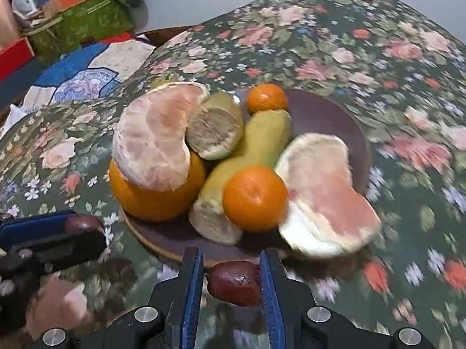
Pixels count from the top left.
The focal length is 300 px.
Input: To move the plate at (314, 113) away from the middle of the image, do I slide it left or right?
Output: right
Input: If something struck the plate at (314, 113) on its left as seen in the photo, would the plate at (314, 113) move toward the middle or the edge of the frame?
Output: the edge
